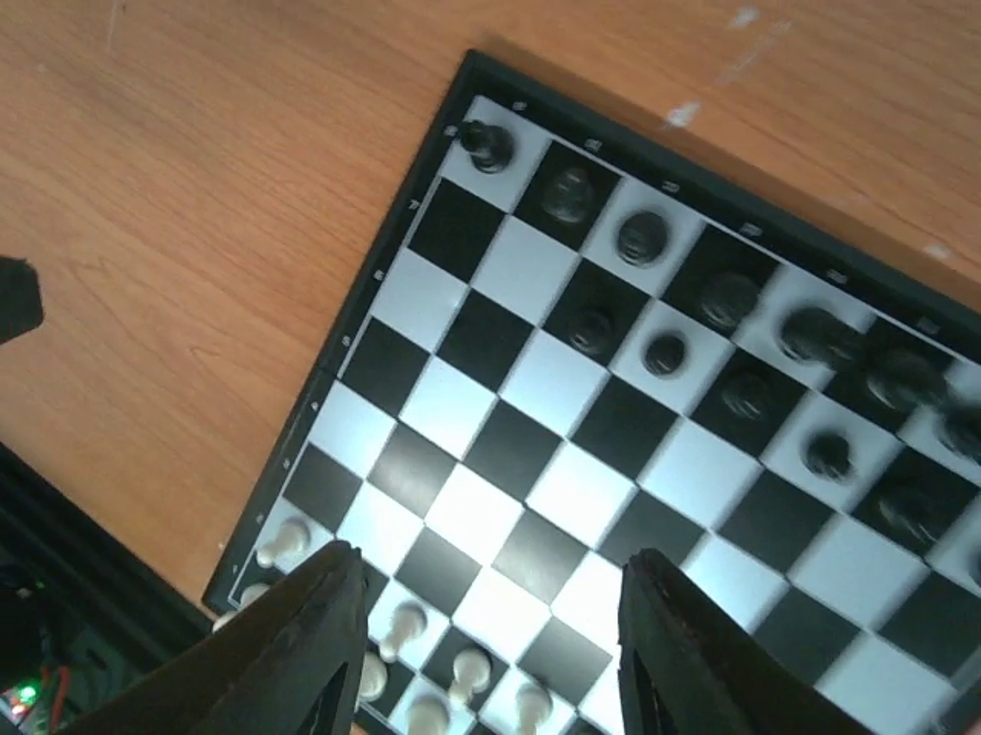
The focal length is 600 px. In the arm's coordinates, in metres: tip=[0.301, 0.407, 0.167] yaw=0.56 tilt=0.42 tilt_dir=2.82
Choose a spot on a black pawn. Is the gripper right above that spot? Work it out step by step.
Black pawn: pixel (666, 351)
Spot straight below the gripper: (601, 412)
Offset right in the image ≈ 0.023 m
Offset up in the image ≈ 0.025 m
Image right, in the arm's axes = (cos(yaw), sin(yaw)) = (cos(0.56), sin(0.56)) = (0.847, 0.531)
Image up, in the arm's axes = (-sin(yaw), cos(yaw)) = (-0.531, 0.847)
Move = offset right · image right + offset up · image up = 0.023 · (0.847, 0.531) + 0.025 · (-0.531, 0.847) = (0.006, 0.033) m
New position = tip + move = (0.301, 0.407) + (0.006, 0.033) = (0.307, 0.440) m
Distance to move = √(0.006² + 0.033²) = 0.034 m
Lined up (within 0.02 m)? 0.034 ≥ 0.02, so no
